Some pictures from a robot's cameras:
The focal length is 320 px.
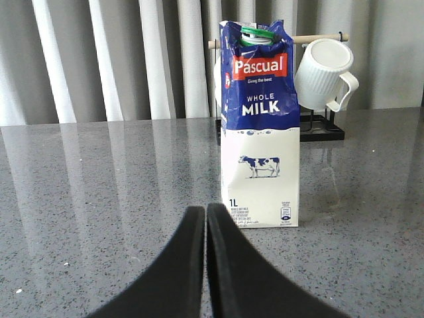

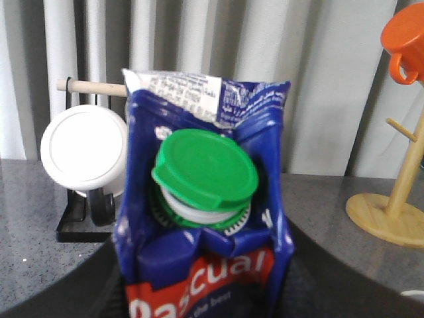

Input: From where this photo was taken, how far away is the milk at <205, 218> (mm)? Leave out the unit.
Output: 82
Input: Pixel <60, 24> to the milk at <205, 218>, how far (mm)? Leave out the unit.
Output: 502
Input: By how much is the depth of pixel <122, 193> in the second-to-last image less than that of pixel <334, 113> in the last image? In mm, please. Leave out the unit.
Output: 179
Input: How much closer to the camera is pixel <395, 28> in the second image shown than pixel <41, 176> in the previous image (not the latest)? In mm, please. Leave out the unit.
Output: 82
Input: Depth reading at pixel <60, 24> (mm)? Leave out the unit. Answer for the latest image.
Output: 486
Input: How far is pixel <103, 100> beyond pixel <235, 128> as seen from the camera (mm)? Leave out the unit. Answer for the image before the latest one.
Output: 530
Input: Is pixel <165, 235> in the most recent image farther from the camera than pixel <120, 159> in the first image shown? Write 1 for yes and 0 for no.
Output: 0
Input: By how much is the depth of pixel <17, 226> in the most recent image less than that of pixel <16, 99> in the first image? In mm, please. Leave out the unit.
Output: 366
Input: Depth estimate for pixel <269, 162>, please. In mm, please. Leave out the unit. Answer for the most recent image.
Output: 91
